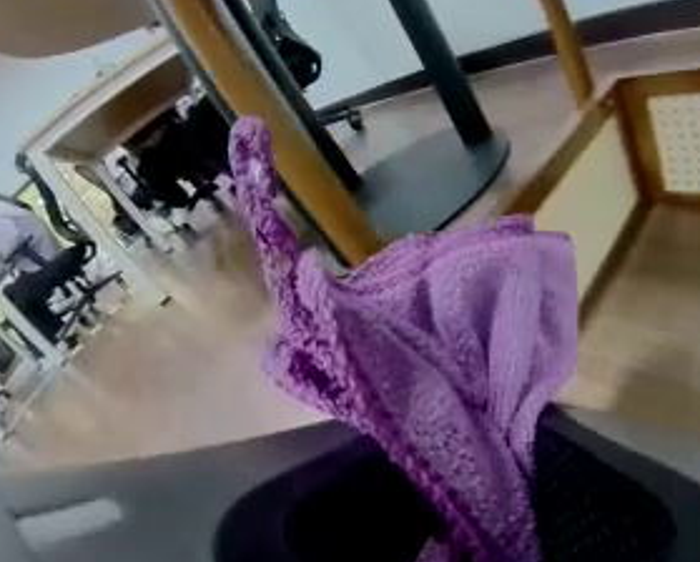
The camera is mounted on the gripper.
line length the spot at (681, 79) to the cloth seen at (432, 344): 32 cm
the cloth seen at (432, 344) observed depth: 9 cm
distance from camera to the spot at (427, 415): 8 cm
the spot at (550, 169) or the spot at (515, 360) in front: the spot at (515, 360)
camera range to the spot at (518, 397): 9 cm
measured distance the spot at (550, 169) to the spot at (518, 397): 21 cm
